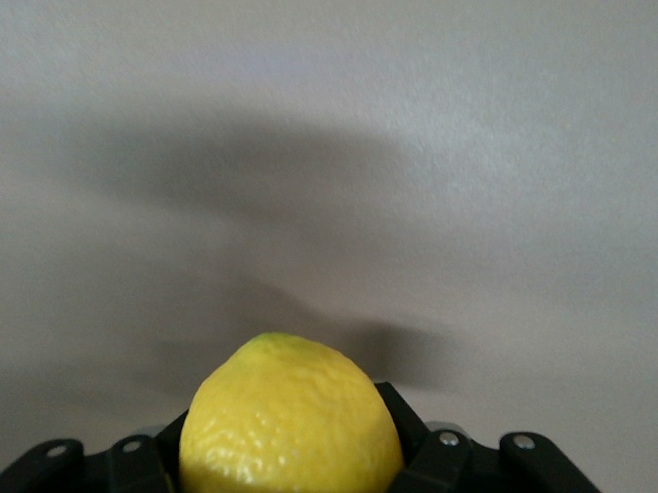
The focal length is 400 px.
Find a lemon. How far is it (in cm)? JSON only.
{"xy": [289, 416], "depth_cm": 9.3}
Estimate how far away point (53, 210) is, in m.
0.17
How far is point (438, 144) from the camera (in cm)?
15.3
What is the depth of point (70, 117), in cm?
15.6
